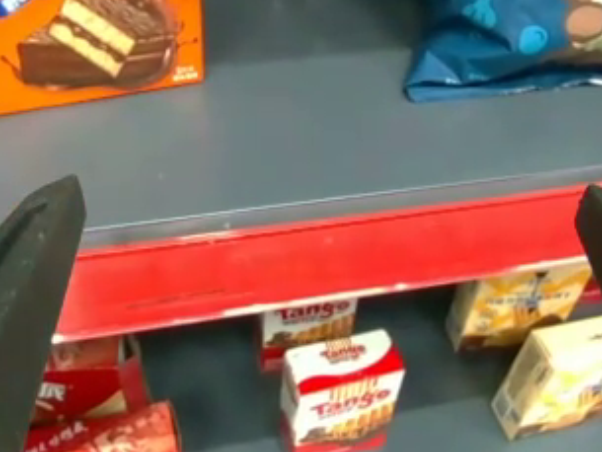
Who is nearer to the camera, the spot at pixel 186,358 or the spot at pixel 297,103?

The spot at pixel 297,103.

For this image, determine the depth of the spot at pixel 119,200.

302 mm.

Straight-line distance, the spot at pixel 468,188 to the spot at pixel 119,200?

167 mm.

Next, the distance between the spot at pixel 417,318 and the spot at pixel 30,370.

709 mm.

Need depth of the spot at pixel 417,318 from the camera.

777 mm.

